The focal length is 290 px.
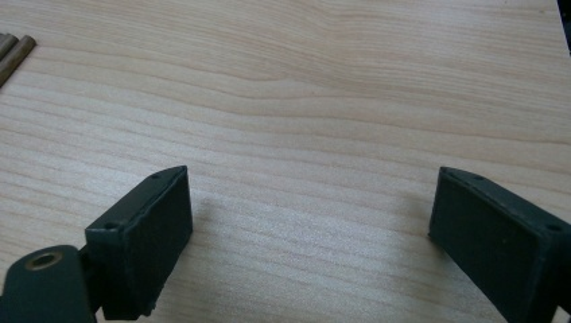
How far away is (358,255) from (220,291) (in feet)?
0.15

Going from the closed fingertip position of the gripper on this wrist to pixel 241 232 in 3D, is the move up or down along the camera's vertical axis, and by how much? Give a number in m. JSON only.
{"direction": "down", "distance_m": 0.018}

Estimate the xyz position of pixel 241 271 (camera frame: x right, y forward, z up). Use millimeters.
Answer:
(-14, 96, -36)

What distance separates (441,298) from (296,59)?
0.360 feet

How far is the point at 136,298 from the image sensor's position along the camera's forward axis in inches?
2.36

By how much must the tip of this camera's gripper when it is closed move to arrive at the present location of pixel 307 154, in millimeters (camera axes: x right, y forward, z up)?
(0, 2, 9)

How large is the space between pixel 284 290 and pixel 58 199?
0.289 ft

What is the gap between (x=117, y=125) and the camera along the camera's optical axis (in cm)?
12.0

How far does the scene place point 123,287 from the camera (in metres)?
0.06

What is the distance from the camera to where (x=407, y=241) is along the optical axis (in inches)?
3.93

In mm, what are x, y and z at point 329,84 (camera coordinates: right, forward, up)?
(20, 129, 34)

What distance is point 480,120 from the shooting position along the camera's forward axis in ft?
0.40

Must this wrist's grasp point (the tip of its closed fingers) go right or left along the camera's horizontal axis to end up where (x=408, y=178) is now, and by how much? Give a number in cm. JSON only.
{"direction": "right", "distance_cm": 3.8}

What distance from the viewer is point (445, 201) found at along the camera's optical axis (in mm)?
80

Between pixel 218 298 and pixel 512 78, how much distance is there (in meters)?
0.15

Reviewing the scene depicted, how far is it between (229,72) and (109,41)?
0.06m

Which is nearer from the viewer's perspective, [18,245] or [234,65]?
[18,245]

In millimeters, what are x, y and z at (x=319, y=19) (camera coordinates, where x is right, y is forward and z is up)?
(18, 147, 72)

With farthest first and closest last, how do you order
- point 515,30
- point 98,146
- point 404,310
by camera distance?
point 515,30 → point 98,146 → point 404,310

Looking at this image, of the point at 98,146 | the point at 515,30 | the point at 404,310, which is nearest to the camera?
the point at 404,310

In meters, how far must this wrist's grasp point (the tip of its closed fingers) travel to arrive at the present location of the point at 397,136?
0.04

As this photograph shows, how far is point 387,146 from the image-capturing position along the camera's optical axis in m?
0.12

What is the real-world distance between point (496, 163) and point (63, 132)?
173 mm

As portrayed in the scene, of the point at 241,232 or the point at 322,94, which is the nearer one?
the point at 241,232

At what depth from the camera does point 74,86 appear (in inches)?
5.07

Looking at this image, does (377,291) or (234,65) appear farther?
(234,65)

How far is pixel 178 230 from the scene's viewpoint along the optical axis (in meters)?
0.08
